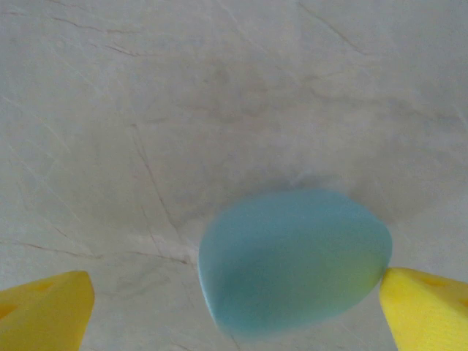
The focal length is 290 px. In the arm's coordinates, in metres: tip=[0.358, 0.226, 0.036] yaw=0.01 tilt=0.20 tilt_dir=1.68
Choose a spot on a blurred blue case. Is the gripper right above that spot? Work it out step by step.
Blurred blue case: at (292, 259)
Spot straight below the gripper: (235, 284)
Error right in the picture ≈ 0.018 m
Error up in the picture ≈ 0.010 m
Picture right, in the arm's axes = (cos(yaw), sin(yaw)) = (cos(0.01), sin(0.01)) = (1.000, 0.010)
Picture up, in the arm's axes = (-sin(yaw), cos(yaw)) = (-0.010, 1.000)
Move = error right × picture right + error up × picture up = 0.018 × (1.000, 0.010) + 0.010 × (-0.010, 1.000) = (0.018, 0.010) m
Goal = tip + move = (0.358, 0.226) + (0.018, 0.010) = (0.376, 0.236) m
Distance to move = √(0.018² + 0.010²) = 0.021 m
Lined up (within 0.02 m)? 0.021 ≥ 0.02, so no
